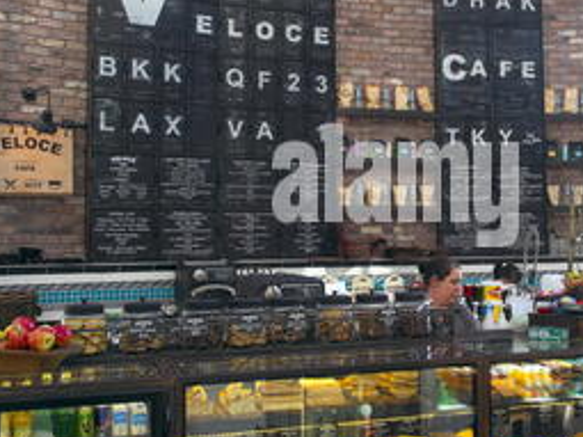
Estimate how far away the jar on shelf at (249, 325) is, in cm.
336.7
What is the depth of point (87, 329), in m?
3.219
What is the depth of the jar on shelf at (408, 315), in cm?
365.6
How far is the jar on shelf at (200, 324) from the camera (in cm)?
330.5
